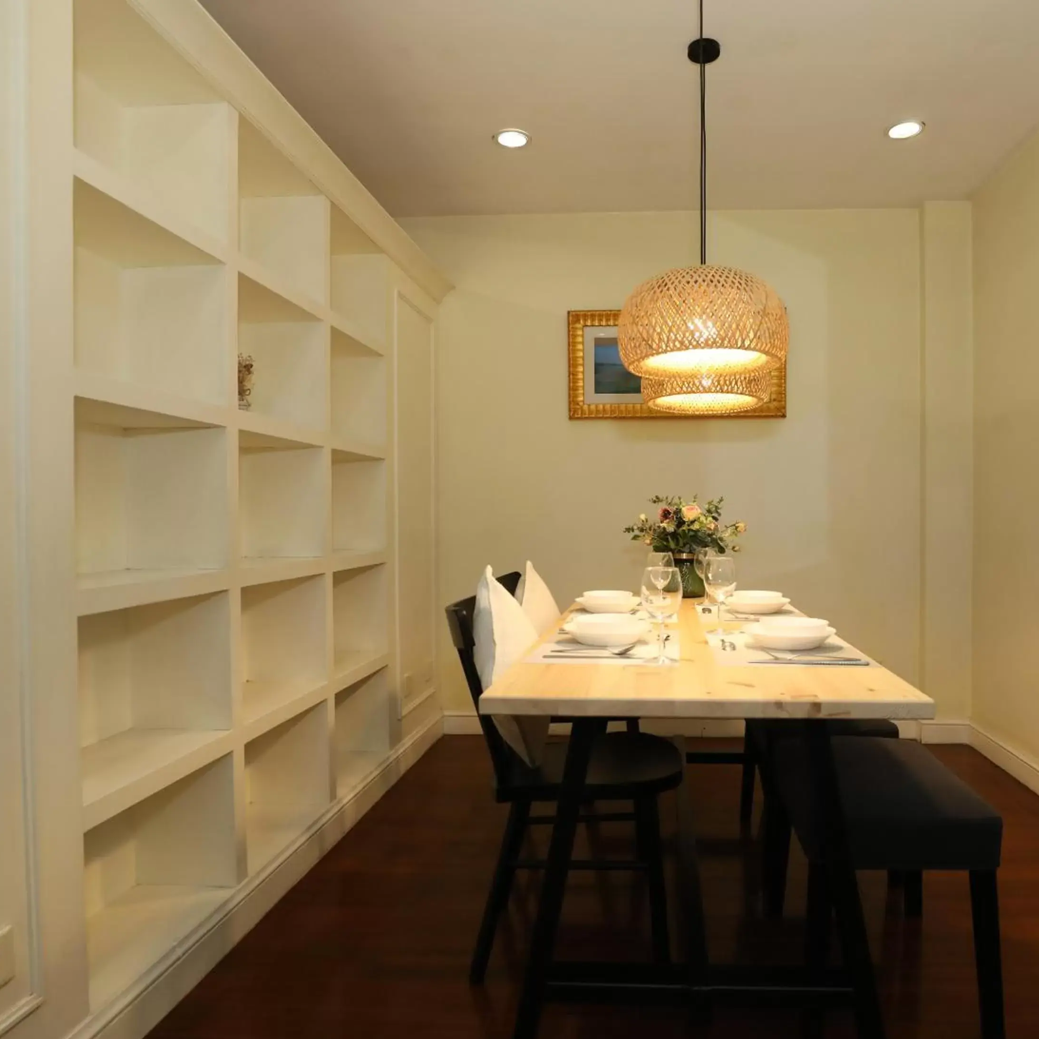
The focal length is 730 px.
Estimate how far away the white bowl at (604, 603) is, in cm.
238.5
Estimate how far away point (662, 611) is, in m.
2.072
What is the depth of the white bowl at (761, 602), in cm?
231.2
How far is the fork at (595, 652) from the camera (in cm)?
169.6
